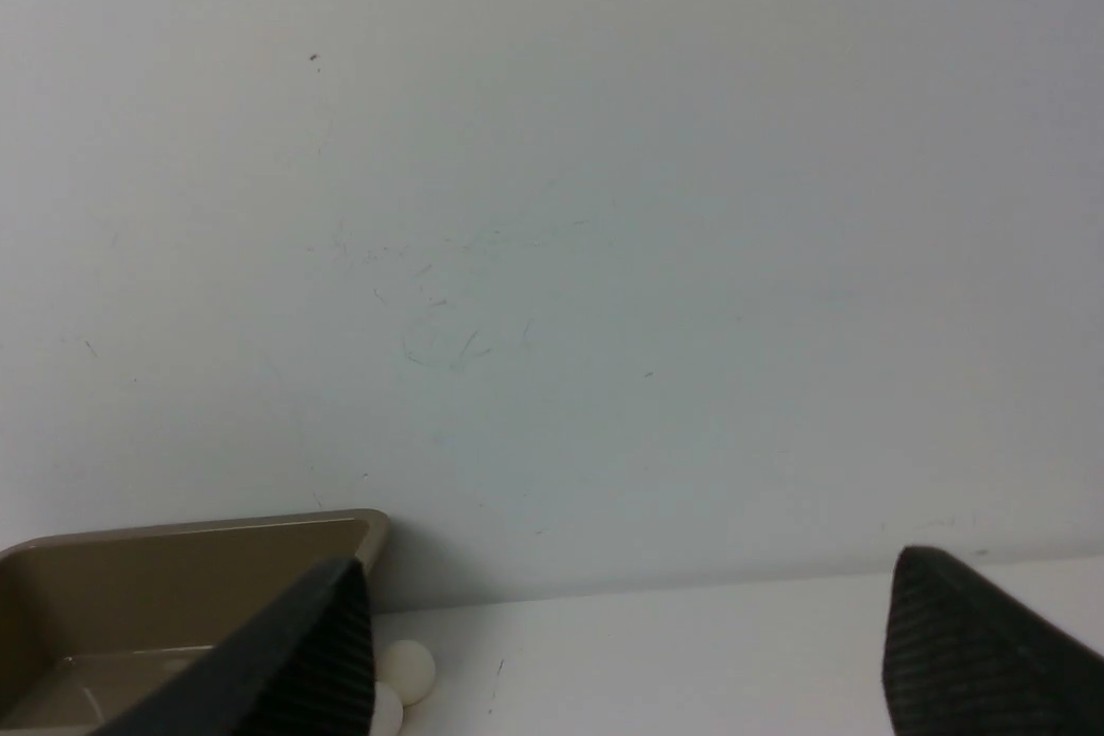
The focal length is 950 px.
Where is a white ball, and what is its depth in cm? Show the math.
Location: (403, 660)
Opposite edges: (385, 647), (428, 689)
Span in pixels = √((428 - 385)² + (689 - 647)²) = 60 px
Actual span ≈ 3.9 cm
Depth = focal length × actual span / span in pixels = 950 × 3.9 / 60 = 61.8 cm
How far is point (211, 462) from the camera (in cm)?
70.5
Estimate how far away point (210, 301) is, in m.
0.655
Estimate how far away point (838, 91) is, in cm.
57.2
